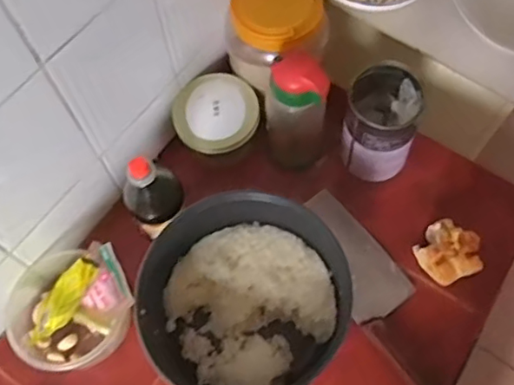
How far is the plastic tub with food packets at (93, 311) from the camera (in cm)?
69.9
